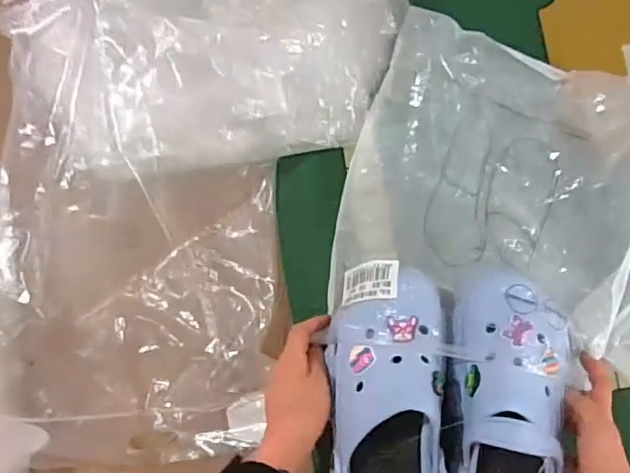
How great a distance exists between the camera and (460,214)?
1.808ft

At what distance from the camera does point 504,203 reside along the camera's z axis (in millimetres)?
565

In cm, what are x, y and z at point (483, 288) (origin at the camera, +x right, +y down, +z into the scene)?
(15.6, 4.7, 49.5)

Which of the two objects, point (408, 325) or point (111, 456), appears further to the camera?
point (111, 456)

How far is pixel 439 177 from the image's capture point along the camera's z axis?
1.880 ft

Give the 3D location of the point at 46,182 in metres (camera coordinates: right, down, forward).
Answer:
(-0.244, -0.047, 0.564)

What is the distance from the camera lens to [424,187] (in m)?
0.573

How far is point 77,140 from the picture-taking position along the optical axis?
1.866 feet

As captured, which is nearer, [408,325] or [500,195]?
[408,325]

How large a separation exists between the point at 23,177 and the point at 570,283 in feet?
1.766

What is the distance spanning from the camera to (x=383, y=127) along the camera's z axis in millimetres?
602

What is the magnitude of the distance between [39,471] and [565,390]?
0.517 meters

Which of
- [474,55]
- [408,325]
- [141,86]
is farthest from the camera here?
[474,55]

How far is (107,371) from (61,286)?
0.310 ft

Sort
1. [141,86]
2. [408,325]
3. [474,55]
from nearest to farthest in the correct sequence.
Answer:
1. [408,325]
2. [141,86]
3. [474,55]

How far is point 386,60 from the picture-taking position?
62.4cm

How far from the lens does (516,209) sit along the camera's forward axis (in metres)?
0.563

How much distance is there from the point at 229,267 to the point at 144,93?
18.0cm

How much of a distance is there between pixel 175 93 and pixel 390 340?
30.7 centimetres

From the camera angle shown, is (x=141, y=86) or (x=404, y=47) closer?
(x=141, y=86)

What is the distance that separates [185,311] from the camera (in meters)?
0.598

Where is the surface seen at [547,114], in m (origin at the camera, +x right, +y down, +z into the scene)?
(0.255, -0.133, 0.594)

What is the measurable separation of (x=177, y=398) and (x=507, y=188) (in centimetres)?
40.7
